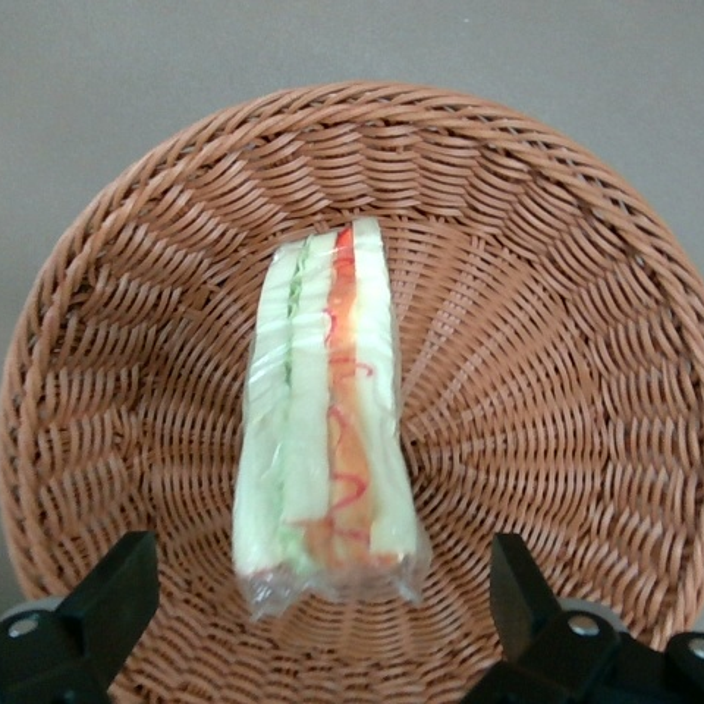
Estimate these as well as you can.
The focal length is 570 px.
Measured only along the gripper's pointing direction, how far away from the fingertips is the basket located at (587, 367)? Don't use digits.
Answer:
one hundred five millimetres
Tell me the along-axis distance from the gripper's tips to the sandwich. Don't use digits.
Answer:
nine millimetres
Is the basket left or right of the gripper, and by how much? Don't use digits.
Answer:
one hundred thirteen millimetres to the right
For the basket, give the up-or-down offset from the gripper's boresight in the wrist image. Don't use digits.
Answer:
thirty-two millimetres up
